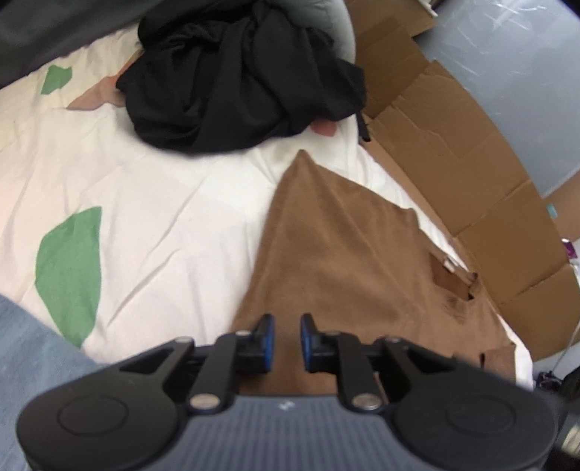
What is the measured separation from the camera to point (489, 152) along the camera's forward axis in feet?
1.367

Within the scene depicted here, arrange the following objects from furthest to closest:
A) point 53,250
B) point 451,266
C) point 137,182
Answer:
point 451,266, point 137,182, point 53,250

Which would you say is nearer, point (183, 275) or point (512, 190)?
point (183, 275)

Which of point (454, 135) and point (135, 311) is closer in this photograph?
point (135, 311)

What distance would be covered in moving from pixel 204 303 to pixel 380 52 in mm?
543

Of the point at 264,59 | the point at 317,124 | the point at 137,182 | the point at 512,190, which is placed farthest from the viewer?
the point at 512,190

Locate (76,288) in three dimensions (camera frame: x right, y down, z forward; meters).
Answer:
(-0.114, 0.026, 0.114)

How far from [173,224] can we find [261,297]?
0.073 metres

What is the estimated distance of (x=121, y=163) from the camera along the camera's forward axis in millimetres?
170

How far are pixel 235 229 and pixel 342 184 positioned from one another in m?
0.141

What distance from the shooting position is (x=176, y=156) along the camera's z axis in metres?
0.200

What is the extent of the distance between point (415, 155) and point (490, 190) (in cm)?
17.3

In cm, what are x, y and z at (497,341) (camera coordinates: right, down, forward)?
(36.8, 17.6, 35.9)

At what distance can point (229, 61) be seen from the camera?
0.698 ft

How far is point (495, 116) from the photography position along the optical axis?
1.290ft

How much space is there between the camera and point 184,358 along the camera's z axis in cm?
8.0

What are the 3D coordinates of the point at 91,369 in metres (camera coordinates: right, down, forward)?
(-0.085, 0.055, 0.085)

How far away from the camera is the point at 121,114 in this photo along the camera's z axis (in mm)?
191

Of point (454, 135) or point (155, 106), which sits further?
point (454, 135)

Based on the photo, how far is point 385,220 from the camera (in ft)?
1.004

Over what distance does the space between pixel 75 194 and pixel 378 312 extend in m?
0.252

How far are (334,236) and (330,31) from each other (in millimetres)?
257

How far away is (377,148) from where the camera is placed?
20.42 inches
